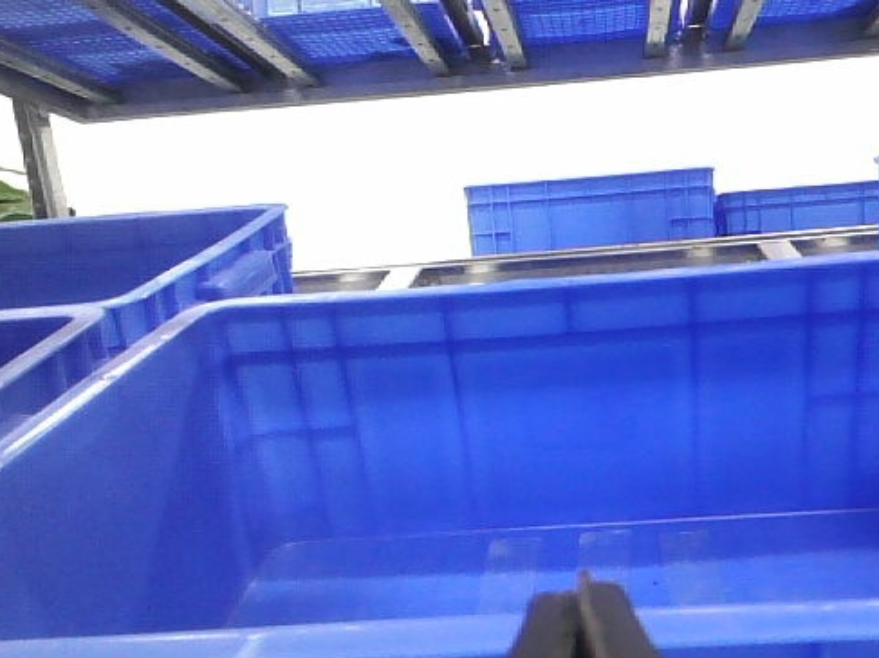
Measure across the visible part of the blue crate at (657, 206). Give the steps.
Physical size ≈ 42.7 cm
Opposite edges: (470, 221), (713, 202)
Size in the image = √((713 − 470)² + (221 − 202)²) = 244 px
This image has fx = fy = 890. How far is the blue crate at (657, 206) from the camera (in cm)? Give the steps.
Depth = focal length × physical size / size in the image = 890 × 42.7 / 244 = 155.8 cm
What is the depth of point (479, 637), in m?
0.221
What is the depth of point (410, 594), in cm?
50.8
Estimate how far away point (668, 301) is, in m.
0.497
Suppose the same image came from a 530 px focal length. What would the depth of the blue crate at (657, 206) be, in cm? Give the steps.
Depth = focal length × physical size / size in the image = 530 × 42.7 / 244 = 92.8 cm
